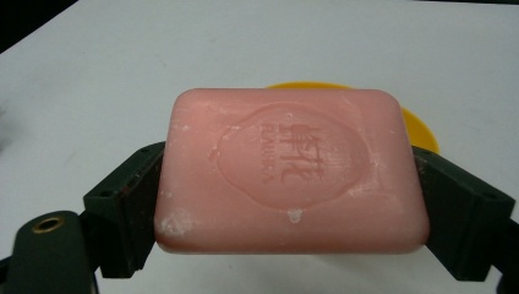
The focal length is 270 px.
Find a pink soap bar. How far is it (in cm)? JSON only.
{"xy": [289, 177], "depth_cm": 7.5}
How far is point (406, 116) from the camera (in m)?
0.17
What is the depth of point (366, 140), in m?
0.08
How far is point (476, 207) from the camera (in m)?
0.06
